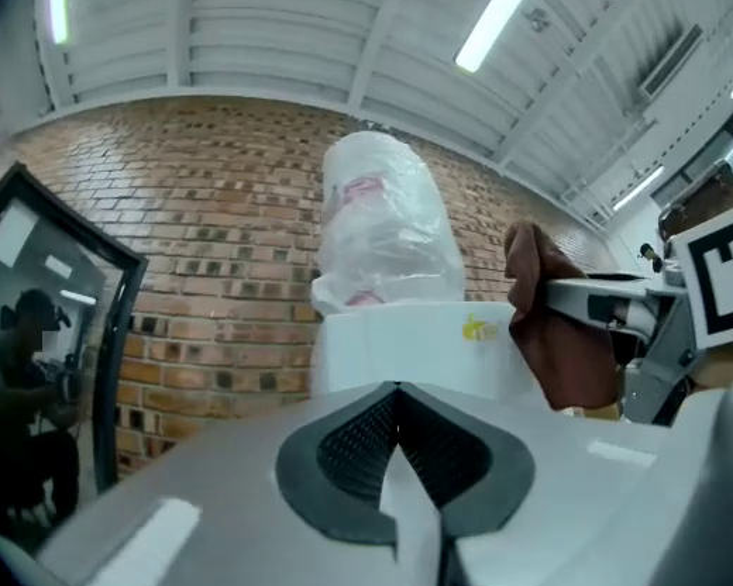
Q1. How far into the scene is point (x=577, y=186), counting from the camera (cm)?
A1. 202 cm

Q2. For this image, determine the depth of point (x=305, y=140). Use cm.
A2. 94 cm

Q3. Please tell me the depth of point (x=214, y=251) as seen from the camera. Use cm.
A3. 57 cm

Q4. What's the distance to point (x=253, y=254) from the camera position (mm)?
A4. 608 mm

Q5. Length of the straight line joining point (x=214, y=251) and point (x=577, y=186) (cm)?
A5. 407 cm

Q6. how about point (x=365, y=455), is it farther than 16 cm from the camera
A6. nope

